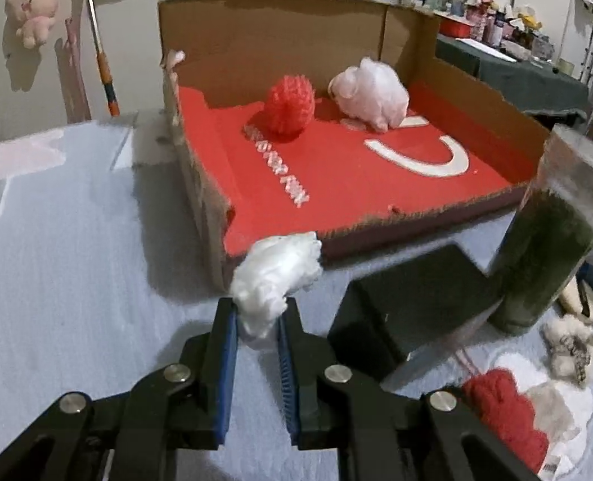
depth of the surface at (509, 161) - 13.5 in
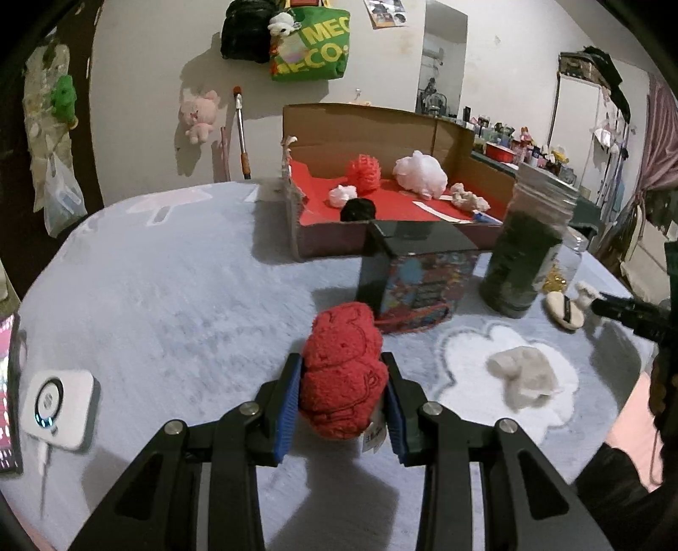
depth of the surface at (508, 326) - 7.4 in
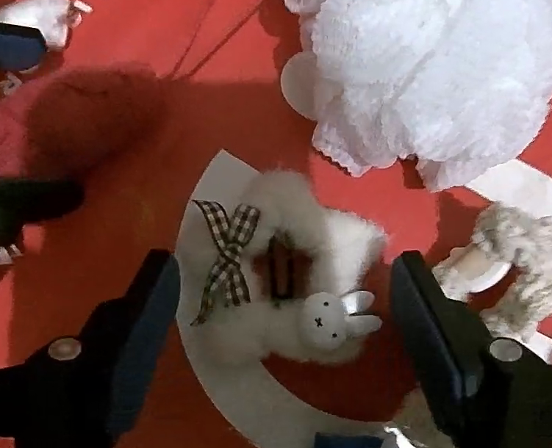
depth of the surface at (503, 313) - 4.8 in
